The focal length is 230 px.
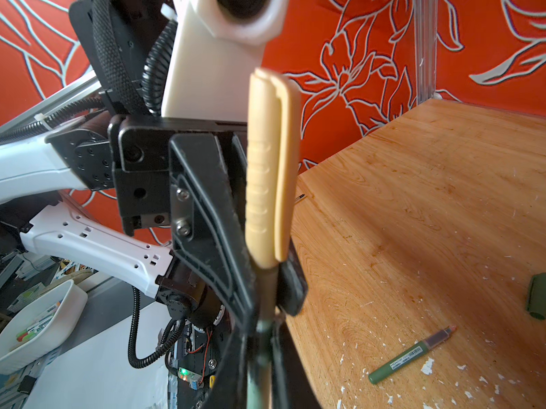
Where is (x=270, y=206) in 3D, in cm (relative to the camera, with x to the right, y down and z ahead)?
(-0.1, 0.0, 7.7)

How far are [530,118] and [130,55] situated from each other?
0.728 meters

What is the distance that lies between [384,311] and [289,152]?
35.9cm

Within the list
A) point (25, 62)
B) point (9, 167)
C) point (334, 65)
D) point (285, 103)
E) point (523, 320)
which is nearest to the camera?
point (285, 103)

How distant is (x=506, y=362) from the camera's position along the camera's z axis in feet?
0.890

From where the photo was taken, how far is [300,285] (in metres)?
0.084

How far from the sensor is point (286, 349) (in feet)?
0.251

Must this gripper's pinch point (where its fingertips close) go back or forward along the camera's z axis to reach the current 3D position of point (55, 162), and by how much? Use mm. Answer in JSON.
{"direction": "forward", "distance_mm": 144}

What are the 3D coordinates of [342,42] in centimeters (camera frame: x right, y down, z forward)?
(17.7, -38.8, 58.9)

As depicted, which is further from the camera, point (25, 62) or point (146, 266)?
point (25, 62)

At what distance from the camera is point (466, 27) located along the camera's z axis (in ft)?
1.830

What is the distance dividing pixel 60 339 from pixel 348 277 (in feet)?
2.324

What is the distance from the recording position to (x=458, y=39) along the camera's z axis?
58.4 centimetres

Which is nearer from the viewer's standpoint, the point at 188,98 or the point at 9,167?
the point at 188,98

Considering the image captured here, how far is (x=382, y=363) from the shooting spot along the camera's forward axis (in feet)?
1.014

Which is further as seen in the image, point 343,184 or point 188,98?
point 343,184

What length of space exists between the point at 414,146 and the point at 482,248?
0.963ft

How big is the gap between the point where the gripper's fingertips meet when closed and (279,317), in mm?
12

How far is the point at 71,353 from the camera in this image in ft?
1.739

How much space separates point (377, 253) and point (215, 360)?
32.6 centimetres

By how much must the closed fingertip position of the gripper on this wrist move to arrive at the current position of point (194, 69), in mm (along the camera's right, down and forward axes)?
(-36, -113, 18)

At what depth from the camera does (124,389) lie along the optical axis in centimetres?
41.5

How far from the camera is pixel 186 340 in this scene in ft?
1.393

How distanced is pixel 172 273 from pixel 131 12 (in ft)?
1.045

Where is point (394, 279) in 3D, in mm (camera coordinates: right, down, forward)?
(192, 110, 376)

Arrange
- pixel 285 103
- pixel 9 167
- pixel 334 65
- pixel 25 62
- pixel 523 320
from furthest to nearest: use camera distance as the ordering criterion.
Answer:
pixel 334 65 > pixel 25 62 > pixel 523 320 > pixel 9 167 > pixel 285 103

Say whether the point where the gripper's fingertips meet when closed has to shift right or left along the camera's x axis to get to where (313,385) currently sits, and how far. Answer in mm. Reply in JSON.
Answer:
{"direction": "right", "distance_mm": 59}
